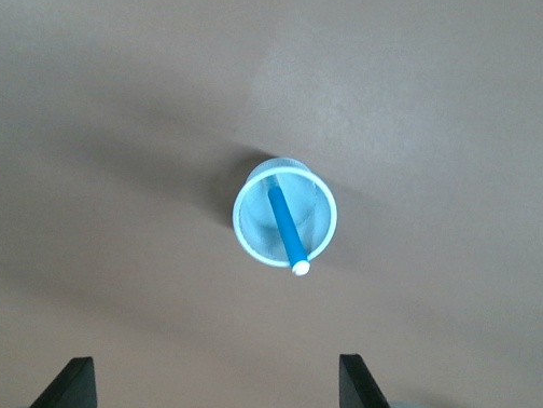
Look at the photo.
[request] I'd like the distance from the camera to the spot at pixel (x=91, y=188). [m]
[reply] approximately 0.445 metres
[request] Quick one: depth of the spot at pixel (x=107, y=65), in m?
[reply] approximately 0.416 metres
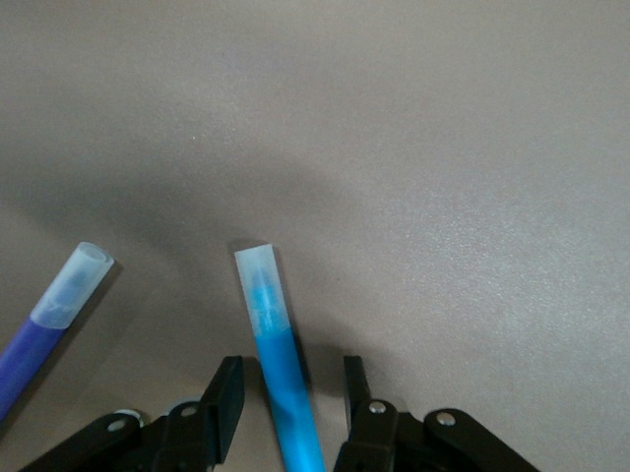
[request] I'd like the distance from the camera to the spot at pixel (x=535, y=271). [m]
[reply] approximately 0.152 metres
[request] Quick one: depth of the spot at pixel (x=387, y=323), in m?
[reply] approximately 0.156 metres
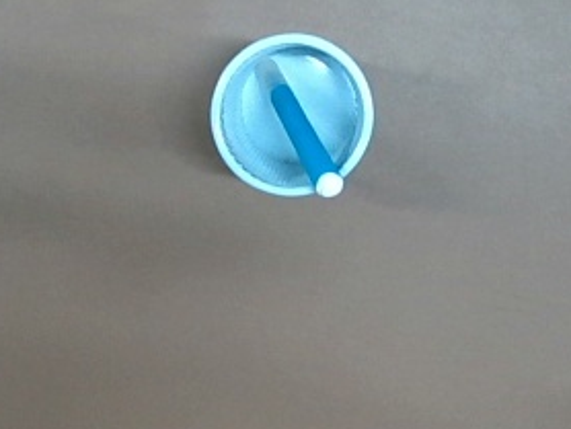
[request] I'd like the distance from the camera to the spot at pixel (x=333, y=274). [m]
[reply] approximately 0.555 metres
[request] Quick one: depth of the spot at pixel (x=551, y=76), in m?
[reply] approximately 0.523 metres
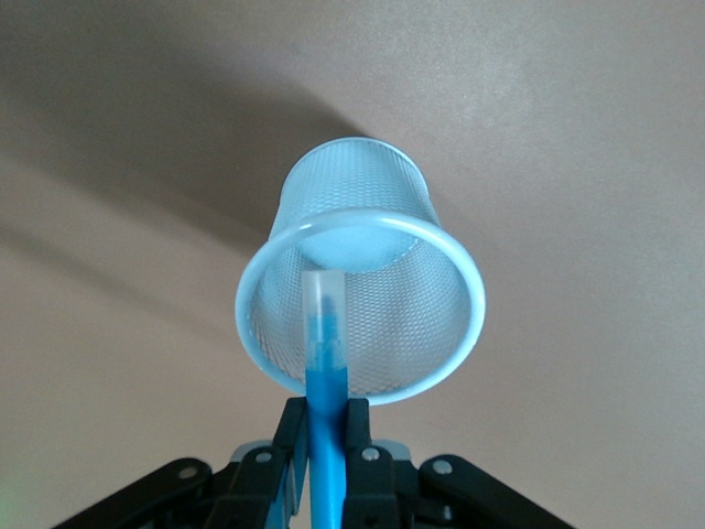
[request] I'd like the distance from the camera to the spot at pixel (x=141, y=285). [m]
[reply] approximately 0.253 metres
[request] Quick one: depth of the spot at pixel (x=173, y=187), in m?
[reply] approximately 0.220 metres
